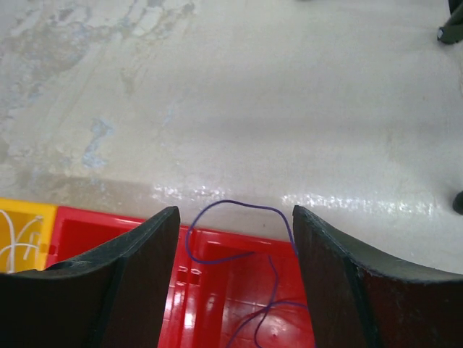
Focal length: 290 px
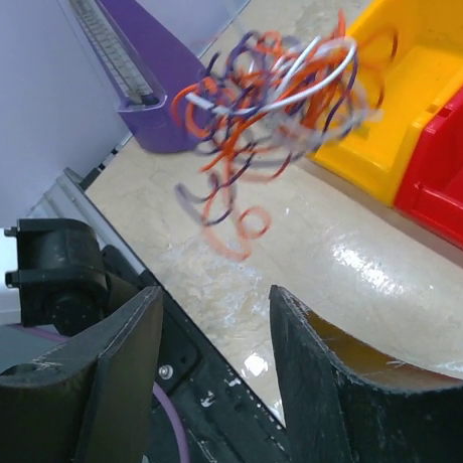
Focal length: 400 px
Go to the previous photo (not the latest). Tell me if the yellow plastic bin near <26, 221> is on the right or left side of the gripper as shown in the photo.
left

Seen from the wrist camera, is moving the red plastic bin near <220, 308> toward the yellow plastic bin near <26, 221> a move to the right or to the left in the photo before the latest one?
left

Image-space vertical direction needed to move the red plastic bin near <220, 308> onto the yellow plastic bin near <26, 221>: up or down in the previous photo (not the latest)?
up

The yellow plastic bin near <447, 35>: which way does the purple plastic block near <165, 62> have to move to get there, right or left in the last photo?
right

